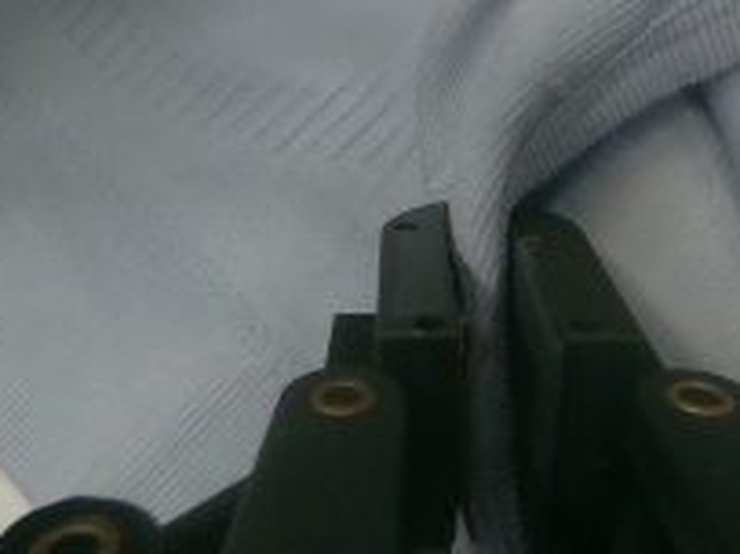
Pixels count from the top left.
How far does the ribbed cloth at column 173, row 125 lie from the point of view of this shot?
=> That's 164 millimeters.
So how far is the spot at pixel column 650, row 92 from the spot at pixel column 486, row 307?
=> Estimated: 34 millimeters.
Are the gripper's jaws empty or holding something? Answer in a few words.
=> Holding something
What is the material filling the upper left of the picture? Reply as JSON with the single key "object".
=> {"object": "pale blue-grey fabric"}
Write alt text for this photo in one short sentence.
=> A black gripper pinches a fold of pale blue-grey ribbed fabric.
